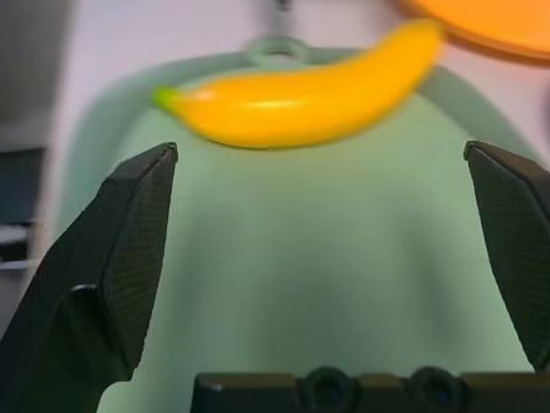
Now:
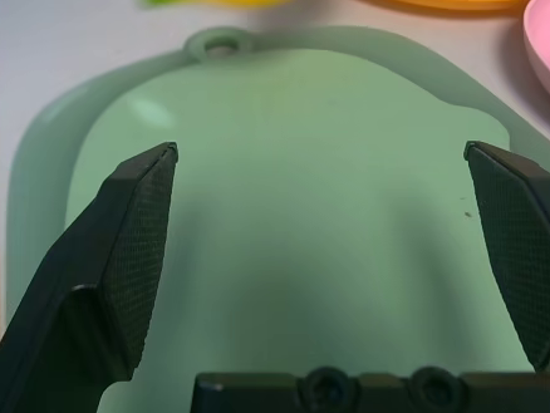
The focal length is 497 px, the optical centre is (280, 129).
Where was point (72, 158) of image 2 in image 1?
[124, 135]
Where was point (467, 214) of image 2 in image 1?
[470, 255]
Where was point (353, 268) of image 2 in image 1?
[349, 282]
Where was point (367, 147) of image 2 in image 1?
[390, 173]
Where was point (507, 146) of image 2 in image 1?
hidden
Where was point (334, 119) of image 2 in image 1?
[366, 142]
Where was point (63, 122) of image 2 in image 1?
[123, 101]
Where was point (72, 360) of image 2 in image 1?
on the gripper
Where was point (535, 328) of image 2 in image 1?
on the gripper
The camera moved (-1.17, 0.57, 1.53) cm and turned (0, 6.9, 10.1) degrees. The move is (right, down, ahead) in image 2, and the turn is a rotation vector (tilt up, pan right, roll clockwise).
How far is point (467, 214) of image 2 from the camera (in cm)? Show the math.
Same point in image 1: (470, 255)
Lens distortion: small
Without the rotation = (470, 255) rotated by (0, -6.9, -10.1) degrees = (422, 221)
Disparity in x = 422 - 467 = -45 px
Pixels from centre = 422 - 280 = 142 px
Depth = (focal length × move right - pixels from centre × move ahead) / disparity = (497 × (-1.17) - 142 × 1.53) / (-45) = (-581.49 - 217.26) / (-45) = -798.75 / (-45) = 17.8 cm
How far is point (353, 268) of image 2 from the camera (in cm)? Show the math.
Same point in image 1: (349, 282)
Lens distortion: small
Without the rotation = (349, 282) rotated by (0, -6.9, -10.1) degrees = (314, 271)
Disparity in x = 314 - 353 = -39 px
Pixels from centre = 314 - 280 = 34 px
Depth = (focal length × move right - pixels from centre × move ahead) / disparity = (497 × (-1.17) - 34 × 1.53) / (-39) = (-581.49 - 52.02) / (-39) = -633.51 / (-39) = 16.2 cm
